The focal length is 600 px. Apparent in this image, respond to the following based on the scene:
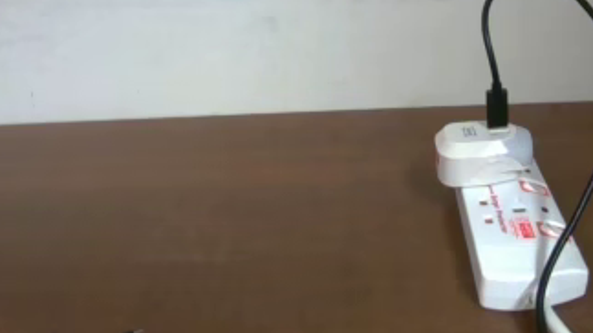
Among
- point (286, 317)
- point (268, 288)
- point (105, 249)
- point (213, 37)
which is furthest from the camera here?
point (213, 37)

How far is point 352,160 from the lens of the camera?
53.0 cm

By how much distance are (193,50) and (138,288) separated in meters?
0.291

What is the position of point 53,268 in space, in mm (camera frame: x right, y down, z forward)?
(-168, 71, 436)

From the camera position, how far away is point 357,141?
559 mm

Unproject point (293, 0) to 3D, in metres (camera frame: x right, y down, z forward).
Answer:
(-0.001, -0.160, 0.579)

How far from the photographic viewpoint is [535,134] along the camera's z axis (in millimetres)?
538

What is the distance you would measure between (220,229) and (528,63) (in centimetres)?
35.1

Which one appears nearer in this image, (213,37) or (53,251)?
(53,251)

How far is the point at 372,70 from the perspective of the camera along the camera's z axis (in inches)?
23.78

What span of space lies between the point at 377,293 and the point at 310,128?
25.6 cm

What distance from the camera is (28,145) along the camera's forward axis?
2.067ft

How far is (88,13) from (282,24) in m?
0.192

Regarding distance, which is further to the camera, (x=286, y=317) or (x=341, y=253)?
(x=341, y=253)

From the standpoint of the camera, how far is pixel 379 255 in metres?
0.404

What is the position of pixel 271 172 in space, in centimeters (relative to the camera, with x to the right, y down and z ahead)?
(-2.0, 0.6, 52.5)

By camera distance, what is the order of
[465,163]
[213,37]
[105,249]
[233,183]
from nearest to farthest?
[465,163] < [105,249] < [233,183] < [213,37]

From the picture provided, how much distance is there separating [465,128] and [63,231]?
0.317 m

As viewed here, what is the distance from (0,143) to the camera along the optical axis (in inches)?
25.26

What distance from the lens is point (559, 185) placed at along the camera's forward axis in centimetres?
45.5

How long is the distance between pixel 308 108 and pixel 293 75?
1.53 inches

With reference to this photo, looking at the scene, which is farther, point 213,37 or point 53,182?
point 213,37

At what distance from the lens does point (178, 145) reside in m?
0.595
